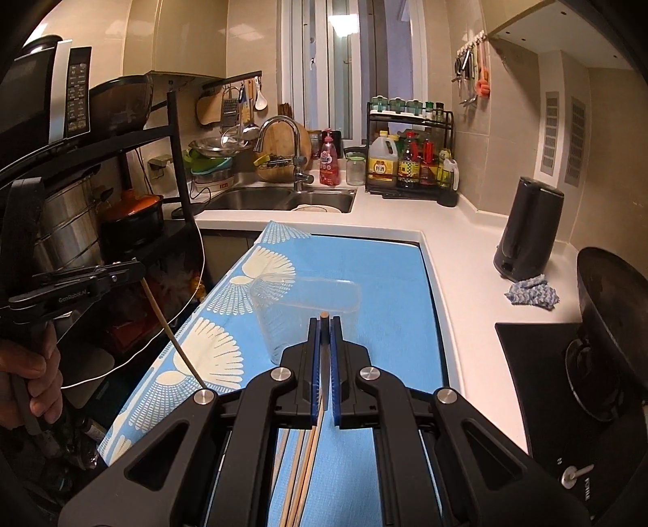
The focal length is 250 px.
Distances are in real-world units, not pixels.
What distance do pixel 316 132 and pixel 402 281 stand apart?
958 millimetres

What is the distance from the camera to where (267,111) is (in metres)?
1.119

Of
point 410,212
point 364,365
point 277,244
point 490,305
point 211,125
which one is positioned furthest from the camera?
point 211,125

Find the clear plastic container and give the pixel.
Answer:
[304,312]

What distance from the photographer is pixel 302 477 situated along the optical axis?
9.07 inches

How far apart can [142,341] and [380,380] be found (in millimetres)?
891

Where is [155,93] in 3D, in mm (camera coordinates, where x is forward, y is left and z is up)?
(796, 836, 854)

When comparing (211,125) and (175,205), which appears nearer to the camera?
(175,205)

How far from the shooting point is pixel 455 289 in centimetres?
47.4

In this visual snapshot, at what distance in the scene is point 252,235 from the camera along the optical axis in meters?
0.853

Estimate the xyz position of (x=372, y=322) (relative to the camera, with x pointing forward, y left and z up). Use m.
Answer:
(0.476, -0.097, -0.114)

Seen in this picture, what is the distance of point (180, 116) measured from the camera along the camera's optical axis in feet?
3.373

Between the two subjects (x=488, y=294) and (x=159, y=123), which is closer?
(x=488, y=294)

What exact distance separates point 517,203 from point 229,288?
2.255 feet

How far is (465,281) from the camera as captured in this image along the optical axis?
49.6 centimetres

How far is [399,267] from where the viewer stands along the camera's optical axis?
2.083ft

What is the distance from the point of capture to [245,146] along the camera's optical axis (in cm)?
109.7

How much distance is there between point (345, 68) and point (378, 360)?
1.376m
